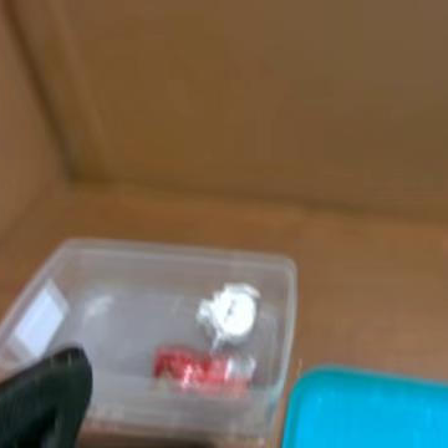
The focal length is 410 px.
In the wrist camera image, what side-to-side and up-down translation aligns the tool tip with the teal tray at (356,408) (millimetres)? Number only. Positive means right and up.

85, -333

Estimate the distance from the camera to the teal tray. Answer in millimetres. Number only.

477

